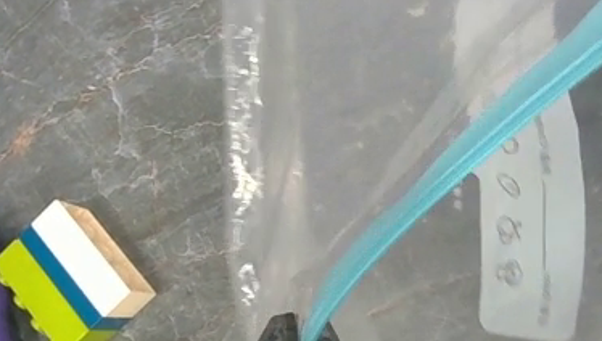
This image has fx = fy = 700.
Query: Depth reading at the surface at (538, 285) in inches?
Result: Roughly 12.7 in.
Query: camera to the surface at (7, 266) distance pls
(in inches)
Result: I'd estimate 13.9 in.
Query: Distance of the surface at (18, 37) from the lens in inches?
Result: The depth is 16.4 in.
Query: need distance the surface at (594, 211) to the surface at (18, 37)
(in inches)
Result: Approximately 13.0 in.
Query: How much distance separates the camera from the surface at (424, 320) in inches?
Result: Roughly 13.1 in from the viewpoint.
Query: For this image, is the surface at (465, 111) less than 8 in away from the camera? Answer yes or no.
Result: no
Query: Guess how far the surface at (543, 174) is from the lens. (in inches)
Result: I'd estimate 13.1 in.
